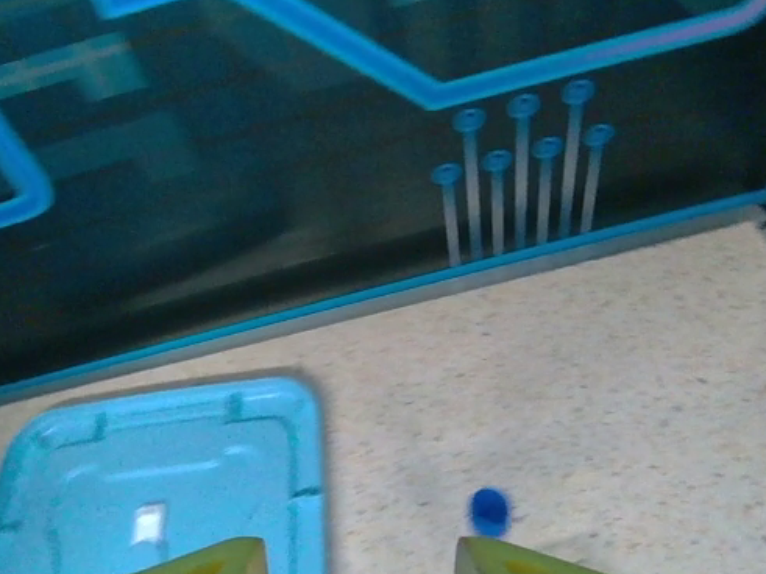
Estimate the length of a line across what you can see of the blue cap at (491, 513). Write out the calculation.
Actual size ≈ 1.4 cm
Edges: (470, 513), (509, 513)
Apparent size = 509 - 470 = 39 px
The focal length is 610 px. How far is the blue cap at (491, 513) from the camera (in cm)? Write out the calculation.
Depth = focal length · actual size / apparent size = 610 · 1.4 / 39 = 21.9 cm
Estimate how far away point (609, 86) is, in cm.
39.8
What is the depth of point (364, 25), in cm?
34.4
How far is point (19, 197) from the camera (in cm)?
39.5
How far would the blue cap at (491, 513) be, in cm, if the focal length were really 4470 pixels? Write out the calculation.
Depth = focal length · actual size / apparent size = 4470 · 1.4 / 39 = 160.5 cm
